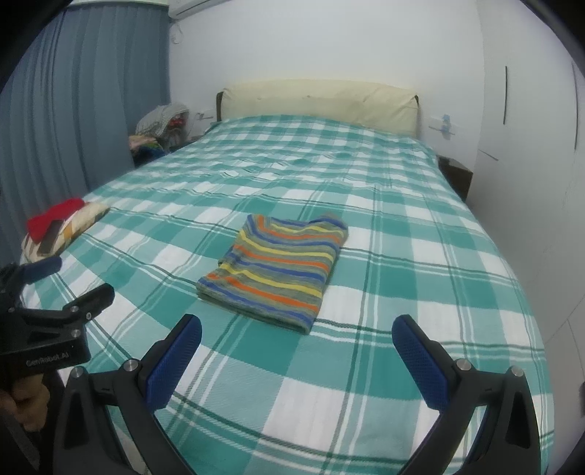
Operator: I'd like the distance from the camera to point [319, 345]. Round it.
Robot: 0.26m
Operator: I'd like the distance from the camera to point [137, 158]. Round it.
Robot: 1.66m
Operator: Under 0.74m from the camera, point [112, 263]? Reply YES or NO.
Robot: YES
